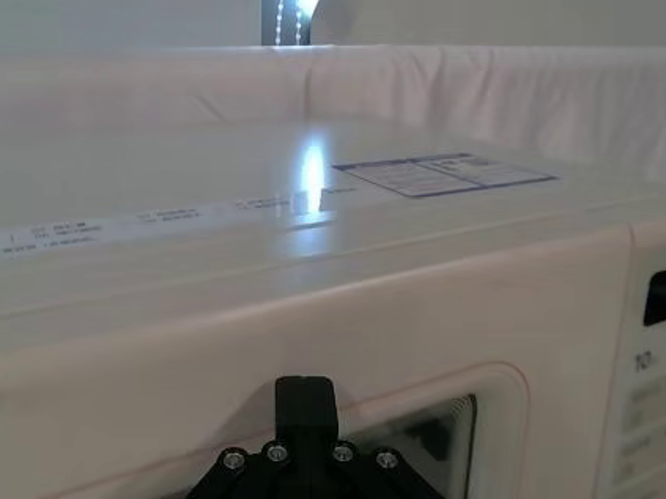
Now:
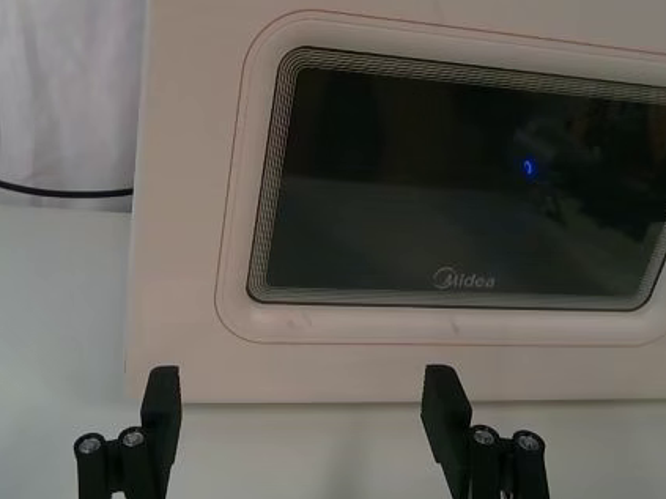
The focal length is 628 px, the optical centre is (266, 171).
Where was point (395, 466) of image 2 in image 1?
out of view
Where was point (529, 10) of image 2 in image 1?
[140, 431]
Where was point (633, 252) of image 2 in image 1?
out of view
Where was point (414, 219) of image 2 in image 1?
out of view
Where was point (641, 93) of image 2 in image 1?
[362, 443]
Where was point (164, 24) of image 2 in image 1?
out of view
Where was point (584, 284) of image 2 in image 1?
out of view
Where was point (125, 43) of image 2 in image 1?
out of view
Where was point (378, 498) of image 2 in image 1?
out of view
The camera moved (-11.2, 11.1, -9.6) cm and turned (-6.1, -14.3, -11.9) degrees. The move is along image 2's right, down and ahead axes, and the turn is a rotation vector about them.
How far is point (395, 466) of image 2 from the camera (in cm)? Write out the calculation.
Match in image 1: out of view, so can't triangulate
Depth ≈ 30.7 cm
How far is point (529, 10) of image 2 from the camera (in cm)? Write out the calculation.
Match in image 1: (140, 431)
Lens distortion: small
Without the rotation = (140, 431) rotated by (6.1, 14.3, 11.9) degrees = (258, 337)
Parallax in y = 337 − 10 = 327 px
Pixels from centre = 337 − 171 = 166 px
Depth = (focal length × move down − pixels from centre × move ahead) / parallax = (628 × 11.1 − 166 × (-9.6)) / 327 = (6970.8 − (-1593.6)) / 327 = 8564.4 / 327 = 26.2 cm
